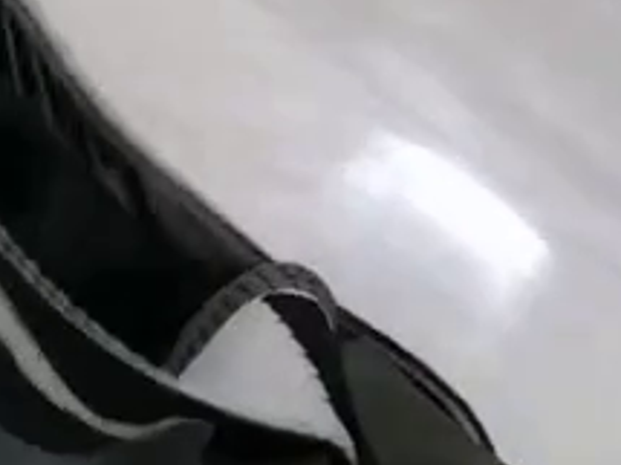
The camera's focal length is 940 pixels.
Question: Checking: how far is pixel [258, 446] from my camera right now, in cm? Leave out the unit.
Answer: 7.7

Question: How far from the camera would you say pixel [376, 241] is, in cm? Leave out the unit.
Answer: 34.7

Question: What depth does the camera see pixel [475, 50] at, in cm? Leave out the unit.
Answer: 36.3

Question: Pixel [599, 15] — depth, in cm? Leave out the unit.
Answer: 36.3

